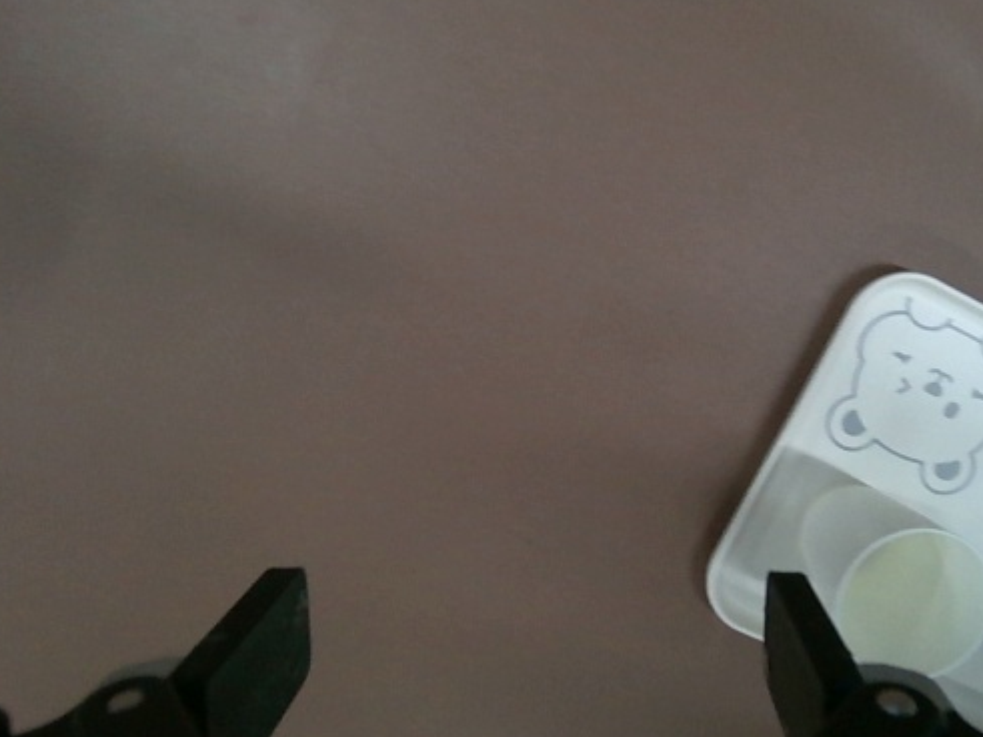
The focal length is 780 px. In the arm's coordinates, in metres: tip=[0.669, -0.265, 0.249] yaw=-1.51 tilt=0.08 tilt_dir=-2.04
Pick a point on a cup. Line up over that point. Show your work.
Cup: at (919, 621)
Where the gripper would land: (535, 377)
Gap right in the image ≈ 0.184 m
Gap up in the image ≈ -0.114 m
Image right, in the arm's axes = (cos(yaw), sin(yaw)) = (cos(-1.51), sin(-1.51)) = (0.061, -0.998)
Image up, in the arm's axes = (-sin(yaw), cos(yaw)) = (0.998, 0.061)
Move = gap right × image right + gap up × image up = 0.184 × (0.061, -0.998) + (-0.114) × (0.998, 0.061) = (-0.103, -0.191) m
Target = tip + move = (0.669, -0.265) + (-0.103, -0.191) = (0.566, -0.456) m
Distance to move = √((-0.103)² + (-0.191)²) = 0.217 m
Lined up before the move (within 0.02 m)? 0.217 ≥ 0.02, so no
